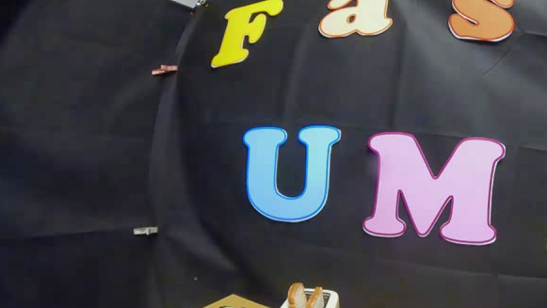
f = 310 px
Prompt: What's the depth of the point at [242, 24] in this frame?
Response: about 1.134 meters

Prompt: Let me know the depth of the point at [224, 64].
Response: about 1.135 meters

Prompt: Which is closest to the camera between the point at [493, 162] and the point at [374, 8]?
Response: the point at [493, 162]

